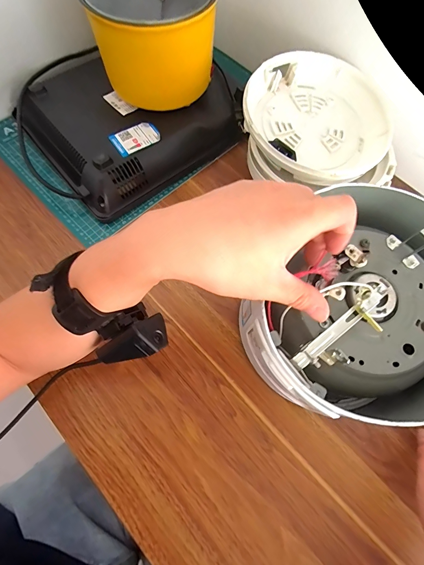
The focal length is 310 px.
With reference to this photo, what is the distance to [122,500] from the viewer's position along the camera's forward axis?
31.8cm

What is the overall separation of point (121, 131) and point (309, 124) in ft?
0.886

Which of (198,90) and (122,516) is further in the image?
(198,90)

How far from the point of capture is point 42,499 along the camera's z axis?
38.5 centimetres

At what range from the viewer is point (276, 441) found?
0.347 metres

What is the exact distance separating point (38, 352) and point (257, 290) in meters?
0.206

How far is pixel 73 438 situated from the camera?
341 mm

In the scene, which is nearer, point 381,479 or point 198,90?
point 381,479

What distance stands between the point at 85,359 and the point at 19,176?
33.6 centimetres

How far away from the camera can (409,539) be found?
1.058 feet

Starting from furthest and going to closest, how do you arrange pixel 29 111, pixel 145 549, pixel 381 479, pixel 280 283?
1. pixel 29 111
2. pixel 381 479
3. pixel 145 549
4. pixel 280 283

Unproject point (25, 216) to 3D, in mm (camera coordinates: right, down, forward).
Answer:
(-283, -101, 466)

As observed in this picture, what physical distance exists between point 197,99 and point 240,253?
0.386m

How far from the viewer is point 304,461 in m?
0.338

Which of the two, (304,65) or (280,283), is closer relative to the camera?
(280,283)

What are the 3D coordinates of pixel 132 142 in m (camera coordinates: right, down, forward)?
(-0.114, -0.200, 0.437)

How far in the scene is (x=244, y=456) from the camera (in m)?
0.339

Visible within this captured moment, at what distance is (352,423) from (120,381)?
0.273 m

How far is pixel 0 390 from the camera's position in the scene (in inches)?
11.29

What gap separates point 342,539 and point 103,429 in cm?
27.5

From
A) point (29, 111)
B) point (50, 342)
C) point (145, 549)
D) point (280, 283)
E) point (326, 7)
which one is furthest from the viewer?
point (326, 7)

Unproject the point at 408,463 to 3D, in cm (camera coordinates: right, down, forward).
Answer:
(21.5, 19.9, 33.6)

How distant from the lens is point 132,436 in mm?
341
